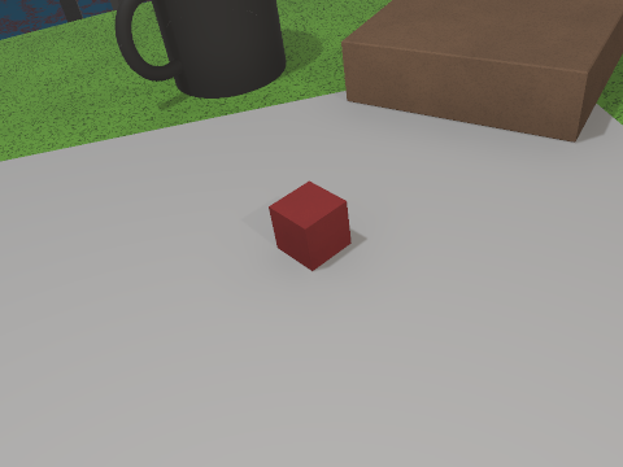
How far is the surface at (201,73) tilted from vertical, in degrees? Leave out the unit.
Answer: 0
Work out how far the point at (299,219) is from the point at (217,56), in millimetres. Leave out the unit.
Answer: 185
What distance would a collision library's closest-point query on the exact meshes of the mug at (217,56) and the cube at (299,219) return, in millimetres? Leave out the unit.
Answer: 157
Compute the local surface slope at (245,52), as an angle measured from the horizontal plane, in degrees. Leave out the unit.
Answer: 90
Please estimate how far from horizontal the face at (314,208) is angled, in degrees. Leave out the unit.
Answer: 0
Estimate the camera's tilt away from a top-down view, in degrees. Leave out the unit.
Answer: 50
